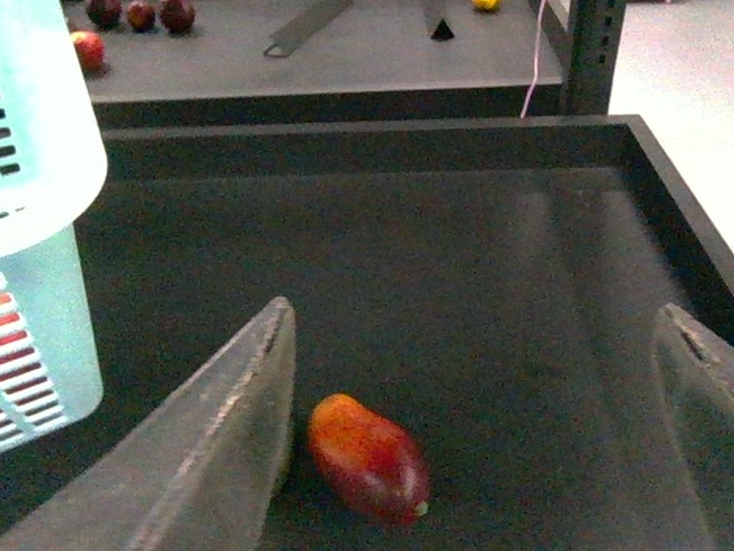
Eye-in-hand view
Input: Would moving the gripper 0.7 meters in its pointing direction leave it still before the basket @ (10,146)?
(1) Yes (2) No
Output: 2
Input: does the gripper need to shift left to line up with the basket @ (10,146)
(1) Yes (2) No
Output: 1
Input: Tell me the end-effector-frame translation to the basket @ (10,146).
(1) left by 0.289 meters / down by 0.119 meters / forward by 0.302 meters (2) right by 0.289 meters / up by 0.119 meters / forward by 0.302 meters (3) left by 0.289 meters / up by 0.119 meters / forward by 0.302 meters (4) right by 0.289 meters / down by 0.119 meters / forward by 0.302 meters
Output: 1
